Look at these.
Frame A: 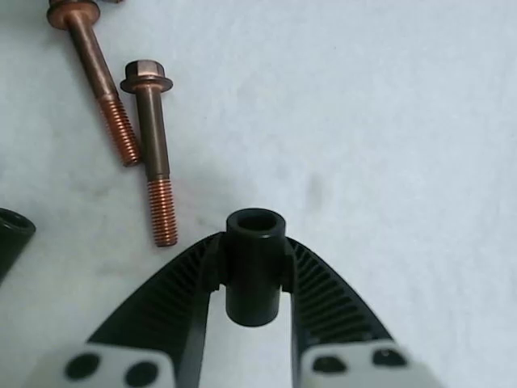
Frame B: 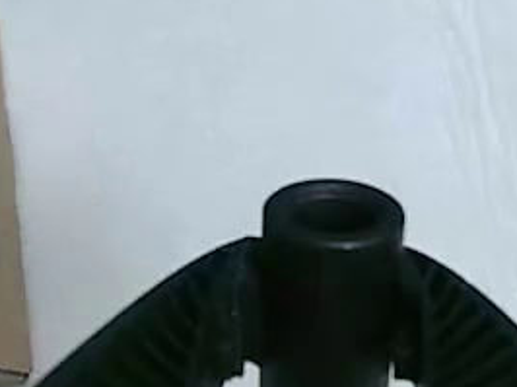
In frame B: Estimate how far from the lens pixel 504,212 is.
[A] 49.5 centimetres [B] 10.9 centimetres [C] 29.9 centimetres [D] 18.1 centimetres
[C] 29.9 centimetres
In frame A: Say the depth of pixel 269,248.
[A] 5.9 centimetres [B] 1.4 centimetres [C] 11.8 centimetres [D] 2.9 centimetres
[C] 11.8 centimetres
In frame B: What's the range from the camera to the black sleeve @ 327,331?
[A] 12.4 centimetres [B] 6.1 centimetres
[A] 12.4 centimetres
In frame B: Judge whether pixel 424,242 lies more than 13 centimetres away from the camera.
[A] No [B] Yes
[B] Yes
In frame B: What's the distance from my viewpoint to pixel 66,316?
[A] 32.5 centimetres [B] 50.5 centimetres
[A] 32.5 centimetres
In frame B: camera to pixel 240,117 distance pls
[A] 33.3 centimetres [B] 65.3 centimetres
[A] 33.3 centimetres
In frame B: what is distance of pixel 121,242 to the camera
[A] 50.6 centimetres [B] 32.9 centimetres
[B] 32.9 centimetres
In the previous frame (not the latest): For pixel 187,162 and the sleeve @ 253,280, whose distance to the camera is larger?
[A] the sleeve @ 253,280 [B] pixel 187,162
[B] pixel 187,162
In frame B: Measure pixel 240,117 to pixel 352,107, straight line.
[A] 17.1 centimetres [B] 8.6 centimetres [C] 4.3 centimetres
[C] 4.3 centimetres
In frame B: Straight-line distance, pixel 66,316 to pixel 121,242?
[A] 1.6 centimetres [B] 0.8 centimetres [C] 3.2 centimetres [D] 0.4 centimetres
[C] 3.2 centimetres
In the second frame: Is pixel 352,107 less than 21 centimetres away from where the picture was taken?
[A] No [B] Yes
[A] No
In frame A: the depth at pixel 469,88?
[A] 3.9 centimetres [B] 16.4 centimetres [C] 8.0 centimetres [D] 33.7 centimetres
[B] 16.4 centimetres
